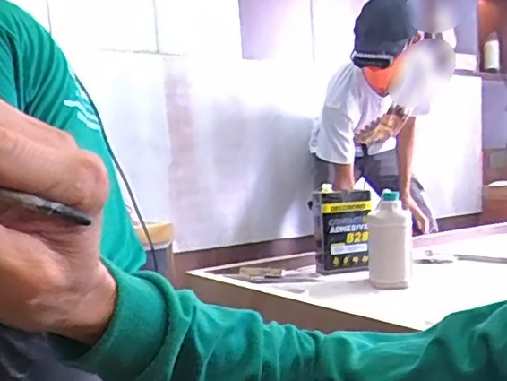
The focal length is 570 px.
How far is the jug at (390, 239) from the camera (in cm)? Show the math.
Edges: (388, 189), (390, 289)
True size ≈ 25.9 cm
Size in pixels = sqrt((390 - 388)^2 + (289 - 189)^2) = 100 px
Distance from the camera = focal length * true size / size in pixels = 570 * 25.9 / 100 = 147.6 cm
